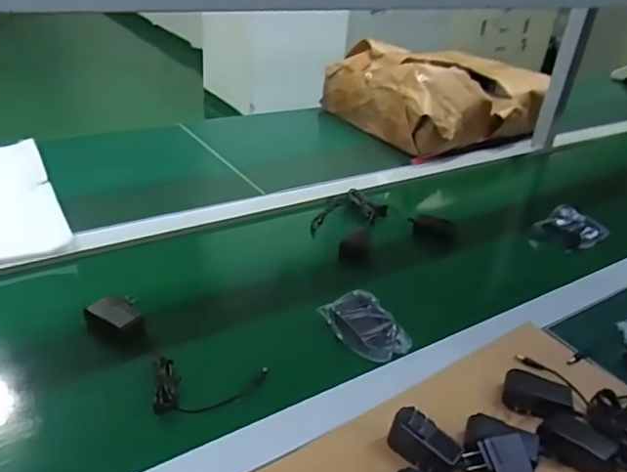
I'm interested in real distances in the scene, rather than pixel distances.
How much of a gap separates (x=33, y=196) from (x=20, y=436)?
439 millimetres

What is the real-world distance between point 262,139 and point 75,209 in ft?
1.929

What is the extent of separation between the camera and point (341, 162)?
4.819 ft

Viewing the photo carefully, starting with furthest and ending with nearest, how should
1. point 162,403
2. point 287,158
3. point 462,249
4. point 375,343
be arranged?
point 462,249
point 287,158
point 375,343
point 162,403

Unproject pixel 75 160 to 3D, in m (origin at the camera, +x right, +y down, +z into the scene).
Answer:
(-0.491, -0.155, 1.186)

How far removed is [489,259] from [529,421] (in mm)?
1171

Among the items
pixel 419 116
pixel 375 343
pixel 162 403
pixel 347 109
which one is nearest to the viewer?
pixel 162 403

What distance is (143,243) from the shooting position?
91.8 centimetres

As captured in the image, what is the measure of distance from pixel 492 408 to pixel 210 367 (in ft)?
1.202

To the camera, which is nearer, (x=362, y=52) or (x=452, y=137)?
(x=452, y=137)

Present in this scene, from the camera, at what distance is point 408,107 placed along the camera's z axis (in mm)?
1267

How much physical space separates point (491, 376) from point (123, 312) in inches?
18.03

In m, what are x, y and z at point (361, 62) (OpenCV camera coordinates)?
(0.120, -0.432, 1.430)

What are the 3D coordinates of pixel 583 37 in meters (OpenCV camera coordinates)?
(0.603, -0.443, 1.283)

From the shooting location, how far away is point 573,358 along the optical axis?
71.7 centimetres

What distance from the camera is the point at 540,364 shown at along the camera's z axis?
717mm

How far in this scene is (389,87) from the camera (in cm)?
132.9

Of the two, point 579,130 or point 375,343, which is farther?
point 579,130

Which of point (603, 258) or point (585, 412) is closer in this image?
point (585, 412)

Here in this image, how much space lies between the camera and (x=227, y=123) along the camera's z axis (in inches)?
65.06

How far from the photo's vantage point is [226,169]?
3.887 ft

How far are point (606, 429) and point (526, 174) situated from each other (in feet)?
3.190

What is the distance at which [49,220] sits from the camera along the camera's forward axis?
0.882 metres
